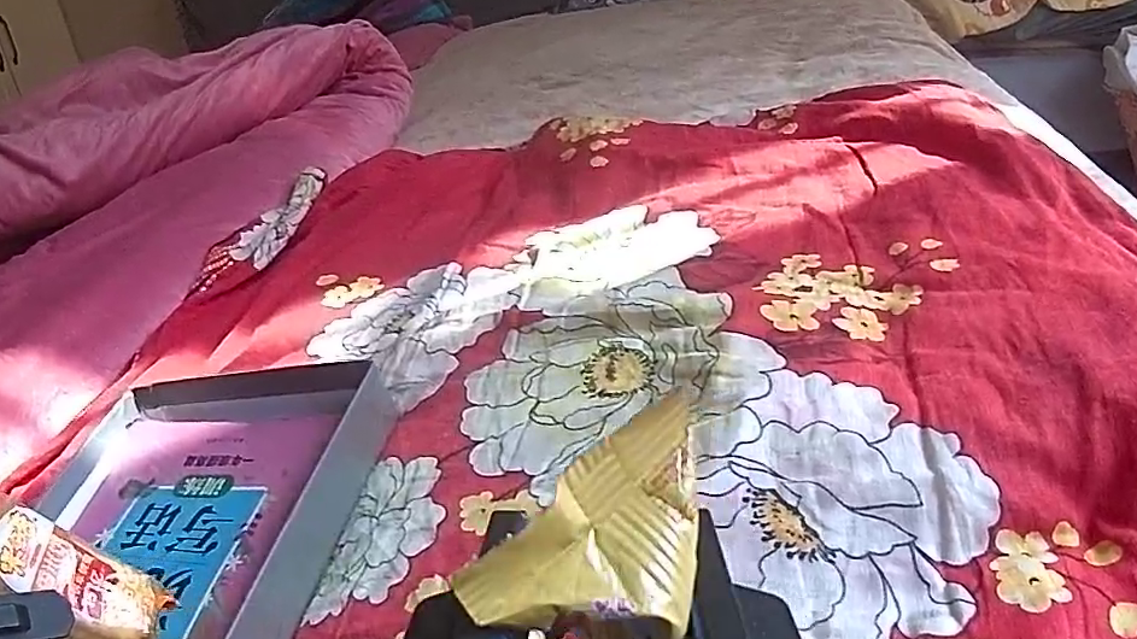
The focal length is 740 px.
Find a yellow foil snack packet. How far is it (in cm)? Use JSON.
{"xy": [602, 567], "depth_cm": 9.4}
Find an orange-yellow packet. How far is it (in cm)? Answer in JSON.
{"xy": [12, 551], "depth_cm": 20.0}
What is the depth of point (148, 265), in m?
0.617
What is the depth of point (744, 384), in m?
0.327
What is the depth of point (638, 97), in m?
0.853
